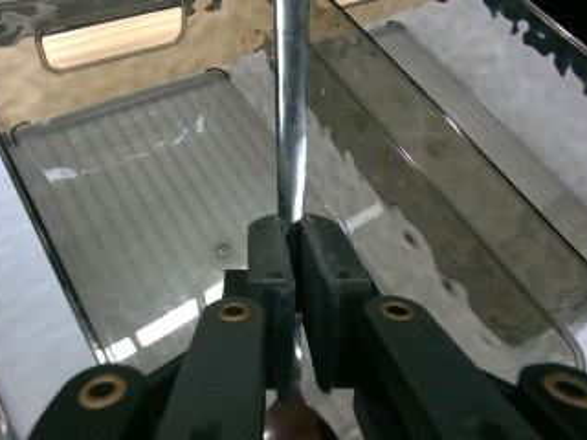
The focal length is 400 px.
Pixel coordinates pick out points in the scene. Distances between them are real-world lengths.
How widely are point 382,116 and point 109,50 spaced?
0.537ft

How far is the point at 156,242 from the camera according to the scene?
0.212 m

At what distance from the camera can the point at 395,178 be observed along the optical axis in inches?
7.85

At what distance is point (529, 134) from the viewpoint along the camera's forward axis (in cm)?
32.9

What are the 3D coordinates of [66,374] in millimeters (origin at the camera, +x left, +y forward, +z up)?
(104, 172, -71)

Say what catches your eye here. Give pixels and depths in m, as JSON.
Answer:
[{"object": "steel utensil handle", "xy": [292, 118], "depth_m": 0.091}, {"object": "bin", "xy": [98, 90], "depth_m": 0.238}]

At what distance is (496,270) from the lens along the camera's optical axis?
0.174 metres

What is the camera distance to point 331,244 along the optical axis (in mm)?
89

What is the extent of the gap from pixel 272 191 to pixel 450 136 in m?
0.104

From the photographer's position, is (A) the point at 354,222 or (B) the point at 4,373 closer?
(B) the point at 4,373

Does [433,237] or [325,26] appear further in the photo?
[325,26]

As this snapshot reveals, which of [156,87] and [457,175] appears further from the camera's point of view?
[156,87]

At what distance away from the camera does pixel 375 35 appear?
359 millimetres

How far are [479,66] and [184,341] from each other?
31.4cm

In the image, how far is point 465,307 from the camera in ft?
0.644

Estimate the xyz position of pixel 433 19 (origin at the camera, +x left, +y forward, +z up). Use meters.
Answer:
(-0.120, 0.354, 0.173)

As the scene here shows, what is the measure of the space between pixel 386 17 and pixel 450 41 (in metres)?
0.060

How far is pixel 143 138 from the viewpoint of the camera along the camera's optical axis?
242mm
